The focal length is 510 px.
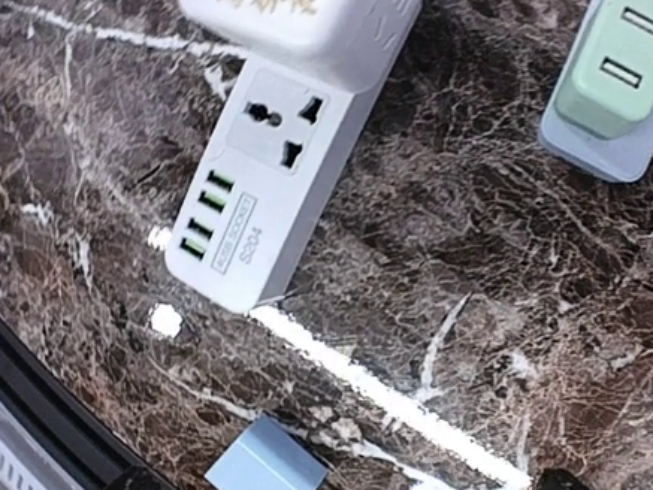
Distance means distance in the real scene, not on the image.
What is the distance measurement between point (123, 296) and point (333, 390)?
0.12m

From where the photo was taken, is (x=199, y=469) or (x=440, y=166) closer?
(x=440, y=166)

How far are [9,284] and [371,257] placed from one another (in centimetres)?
23.6

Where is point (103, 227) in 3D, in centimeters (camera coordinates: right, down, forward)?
(-12.1, -0.9, 26.1)

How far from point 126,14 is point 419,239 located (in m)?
0.20

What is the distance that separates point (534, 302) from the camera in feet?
0.66

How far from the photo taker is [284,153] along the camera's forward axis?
0.645ft

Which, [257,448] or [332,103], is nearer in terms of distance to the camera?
[332,103]

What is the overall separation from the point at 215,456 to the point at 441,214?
0.17 meters

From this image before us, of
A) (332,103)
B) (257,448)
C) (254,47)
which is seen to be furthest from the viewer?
(257,448)

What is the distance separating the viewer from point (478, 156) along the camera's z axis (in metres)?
0.20

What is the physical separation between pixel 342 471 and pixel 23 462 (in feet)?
0.78

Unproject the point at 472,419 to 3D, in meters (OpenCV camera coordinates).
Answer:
(0.064, 0.077, 0.211)

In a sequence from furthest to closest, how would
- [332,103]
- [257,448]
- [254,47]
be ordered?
[257,448], [332,103], [254,47]

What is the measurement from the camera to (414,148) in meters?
0.21

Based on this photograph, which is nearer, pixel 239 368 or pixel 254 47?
pixel 254 47

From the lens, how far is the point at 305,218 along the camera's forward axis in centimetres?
20.9

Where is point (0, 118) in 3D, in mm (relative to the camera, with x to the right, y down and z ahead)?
(-215, -82, 284)

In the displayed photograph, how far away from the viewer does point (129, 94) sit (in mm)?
251

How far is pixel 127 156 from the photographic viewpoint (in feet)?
0.83

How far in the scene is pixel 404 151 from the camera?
0.21 meters

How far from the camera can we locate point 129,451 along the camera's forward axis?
0.27 m

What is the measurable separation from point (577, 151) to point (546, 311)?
7.0 cm
